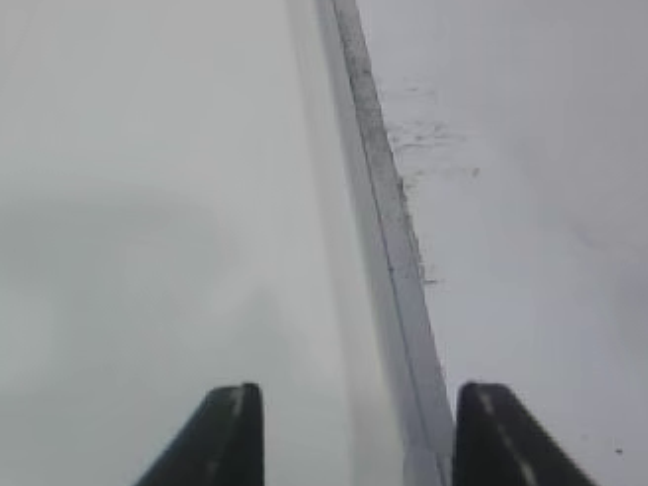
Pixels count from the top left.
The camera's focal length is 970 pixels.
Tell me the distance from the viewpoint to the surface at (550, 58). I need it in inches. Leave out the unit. 17.0
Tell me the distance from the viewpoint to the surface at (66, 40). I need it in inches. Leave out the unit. 18.4
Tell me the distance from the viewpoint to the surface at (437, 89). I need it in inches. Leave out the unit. 16.7
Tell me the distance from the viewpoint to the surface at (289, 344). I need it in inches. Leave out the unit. 14.2
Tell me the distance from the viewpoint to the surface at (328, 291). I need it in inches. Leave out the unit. 14.7
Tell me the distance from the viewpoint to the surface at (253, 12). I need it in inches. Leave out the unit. 18.6
